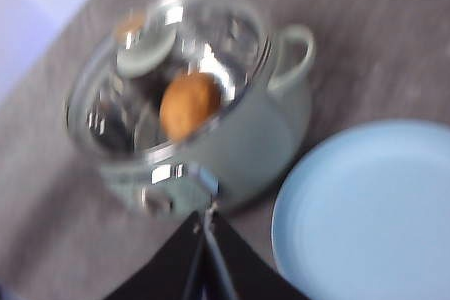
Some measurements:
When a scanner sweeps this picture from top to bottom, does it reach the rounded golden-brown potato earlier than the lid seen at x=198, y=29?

no

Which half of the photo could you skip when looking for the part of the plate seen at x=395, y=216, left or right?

left

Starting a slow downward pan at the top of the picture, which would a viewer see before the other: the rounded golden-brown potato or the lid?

the lid

